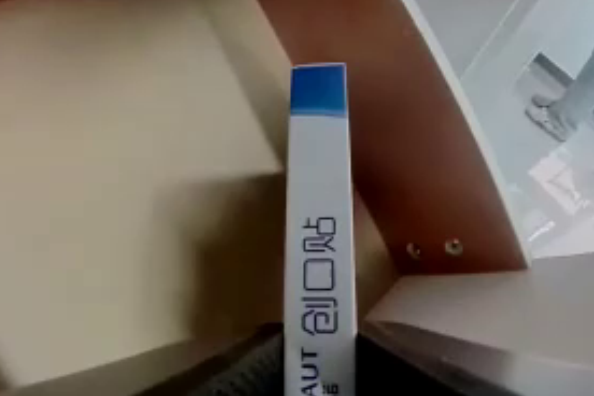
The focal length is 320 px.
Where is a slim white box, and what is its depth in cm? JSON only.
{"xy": [315, 239], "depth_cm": 10.2}
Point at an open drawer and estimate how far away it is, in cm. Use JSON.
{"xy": [44, 164], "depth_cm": 12.8}
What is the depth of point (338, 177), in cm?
10.9
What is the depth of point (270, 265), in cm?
18.2
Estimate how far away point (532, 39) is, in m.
1.249
